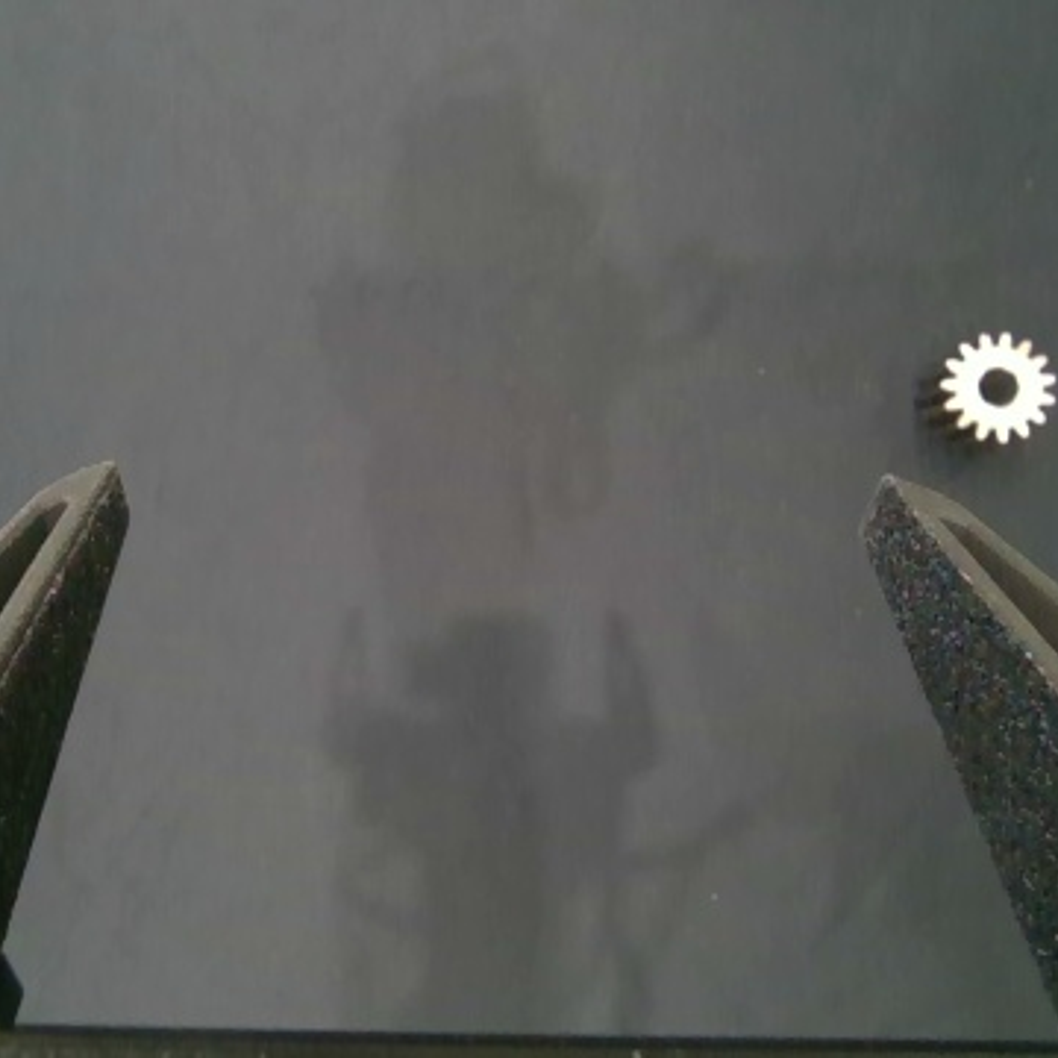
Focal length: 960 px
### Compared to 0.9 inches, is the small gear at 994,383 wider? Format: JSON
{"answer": true}

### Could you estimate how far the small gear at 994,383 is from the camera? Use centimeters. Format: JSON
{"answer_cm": 37.2}

